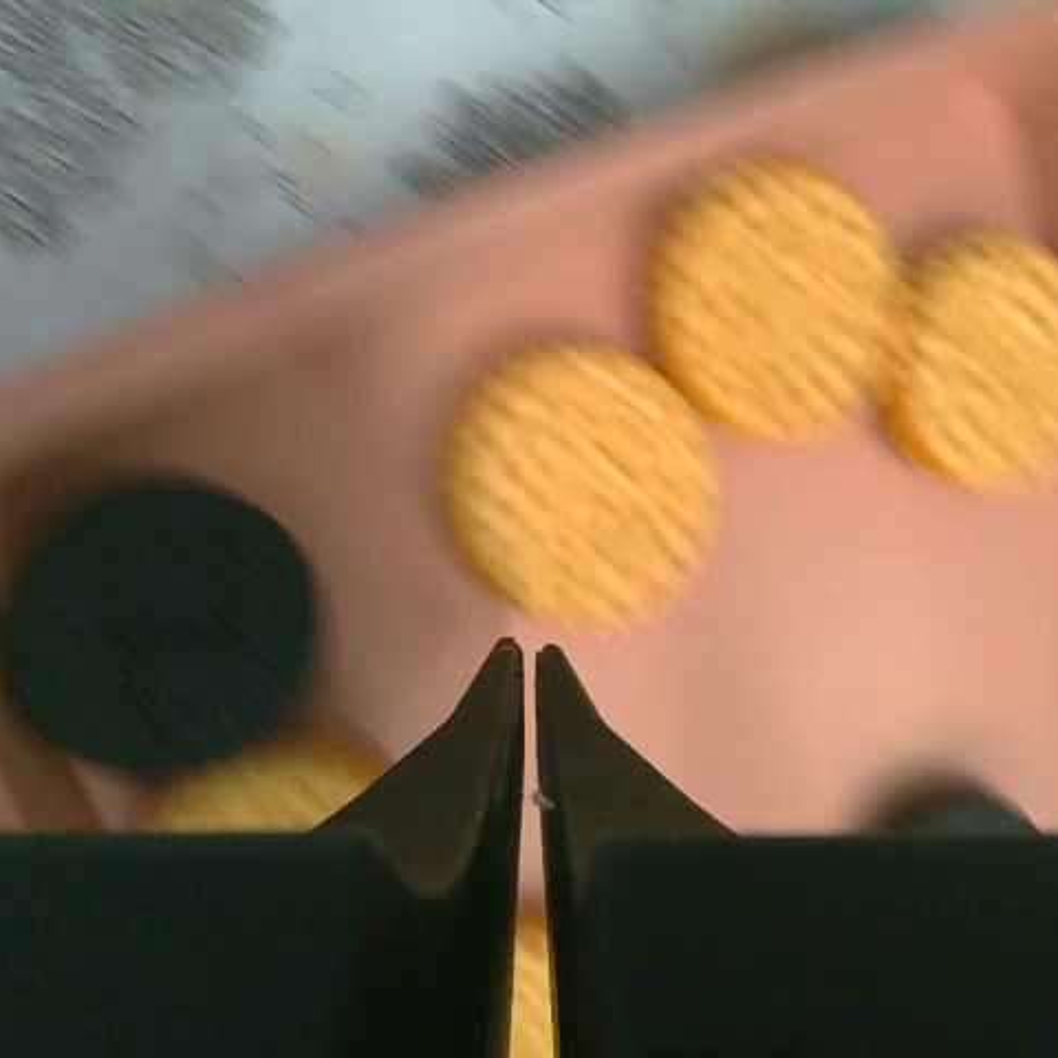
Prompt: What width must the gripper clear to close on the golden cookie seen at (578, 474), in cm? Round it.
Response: 5 centimeters

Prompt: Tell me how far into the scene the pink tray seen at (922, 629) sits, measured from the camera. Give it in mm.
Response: 196 millimeters

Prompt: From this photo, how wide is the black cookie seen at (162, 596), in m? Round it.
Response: 0.04 meters

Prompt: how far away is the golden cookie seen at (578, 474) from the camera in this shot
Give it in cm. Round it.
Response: 15 centimeters

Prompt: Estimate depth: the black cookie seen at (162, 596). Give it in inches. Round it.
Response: 5 inches

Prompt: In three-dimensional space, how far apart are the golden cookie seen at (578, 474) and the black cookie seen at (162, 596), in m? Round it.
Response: 0.07 meters

